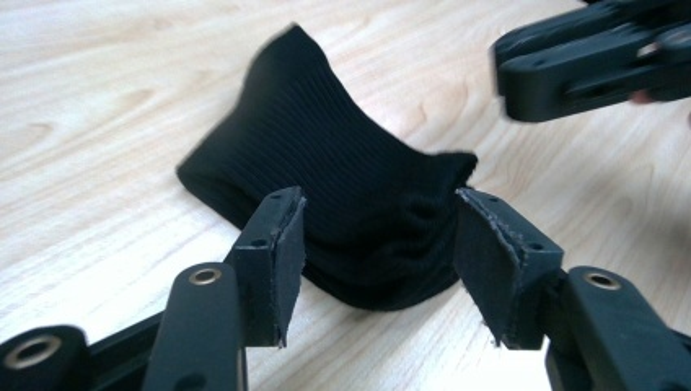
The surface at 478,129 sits 22.9 cm from the camera.
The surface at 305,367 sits 12.9 cm from the camera.
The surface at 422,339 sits 14.3 cm from the camera.
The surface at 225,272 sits 7.0 cm from the camera.
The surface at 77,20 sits 22.2 cm from the camera.
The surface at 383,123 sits 21.6 cm from the camera.
